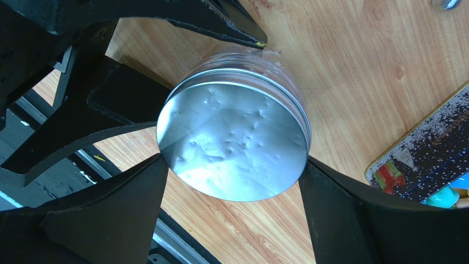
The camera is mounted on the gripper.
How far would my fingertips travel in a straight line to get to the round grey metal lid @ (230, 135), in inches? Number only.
1.4
